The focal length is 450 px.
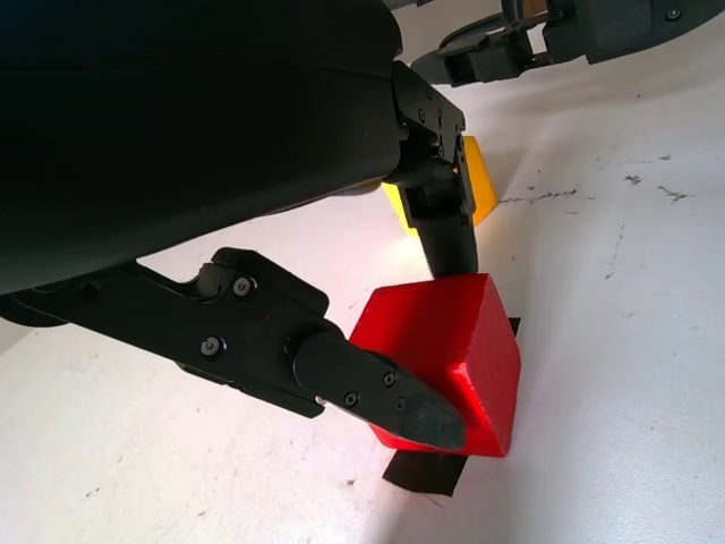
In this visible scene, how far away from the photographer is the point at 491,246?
235 mm

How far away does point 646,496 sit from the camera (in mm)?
125

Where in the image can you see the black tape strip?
(429, 472)

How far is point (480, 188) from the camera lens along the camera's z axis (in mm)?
251

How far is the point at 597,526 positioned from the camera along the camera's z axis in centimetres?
12.4

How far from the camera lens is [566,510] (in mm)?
130

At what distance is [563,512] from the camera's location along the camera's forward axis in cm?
13.0
